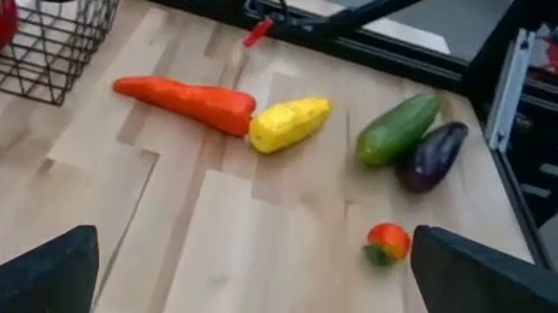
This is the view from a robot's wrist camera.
<question>Check the distance from my fingertips to the small tomato.</question>
<answer>11.4 inches</answer>
<question>Check: the yellow corn cob lies to the left of the end effector? Write 1 for yes and 0 for no.</question>
<answer>0</answer>
<question>Teleop check — nudging the hand 26 inches forward, would it still be short of the yellow corn cob? Write 1 for yes and 0 for no.</question>
<answer>0</answer>
<question>Along the viewing direction, how far away is the purple eggplant?</question>
<answer>17.9 inches</answer>
<question>My fingers vs the green cucumber: how far apart, left to right?</question>
<answer>6.8 inches to the right</answer>
<question>How far are the tips of the gripper jaws from the orange carrot?</question>
<answer>13.7 inches</answer>
